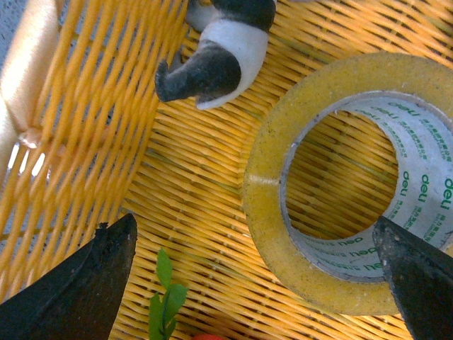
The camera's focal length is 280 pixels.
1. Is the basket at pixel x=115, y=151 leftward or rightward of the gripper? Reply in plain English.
The basket at pixel x=115, y=151 lies to the gripper's left.
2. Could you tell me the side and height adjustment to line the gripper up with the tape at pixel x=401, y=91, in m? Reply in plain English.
To face the tape at pixel x=401, y=91 head-on, the hand should translate 0.060 m right and 0.040 m up.
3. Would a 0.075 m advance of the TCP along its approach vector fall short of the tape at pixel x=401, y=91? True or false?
false
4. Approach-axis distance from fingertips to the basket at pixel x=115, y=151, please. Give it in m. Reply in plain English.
In the pointing direction, the distance still to close between the jaws and the basket at pixel x=115, y=151 is 0.051 m.
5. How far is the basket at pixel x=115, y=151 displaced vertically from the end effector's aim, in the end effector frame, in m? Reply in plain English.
The up/down offset of the basket at pixel x=115, y=151 from the tool axis, in the gripper frame, is 0.005 m up.
